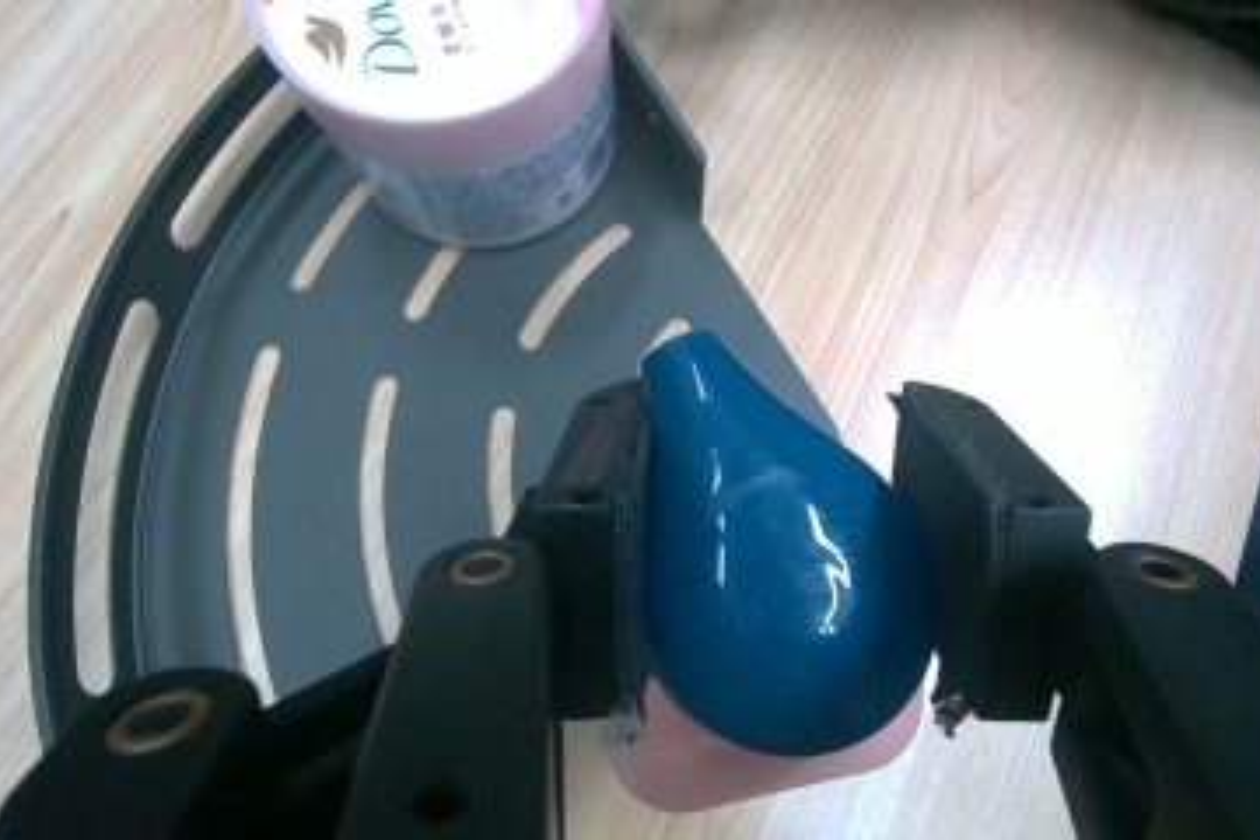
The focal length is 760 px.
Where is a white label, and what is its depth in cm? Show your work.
Position in the image: (411, 61)
Endpoints: (281, 59), (565, 59)
Size in pixels = 565 - 281 = 284 px
True size ≈ 7.3 cm
Distance = focal length × true size / size in pixels = 760 × 7.3 / 284 = 19.5 cm
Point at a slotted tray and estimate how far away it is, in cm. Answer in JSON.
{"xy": [337, 379], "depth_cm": 24.4}
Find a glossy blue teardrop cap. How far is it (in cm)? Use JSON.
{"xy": [785, 572], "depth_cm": 8.9}
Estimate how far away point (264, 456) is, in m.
0.24
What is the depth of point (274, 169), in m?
0.26
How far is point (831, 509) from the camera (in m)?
0.09
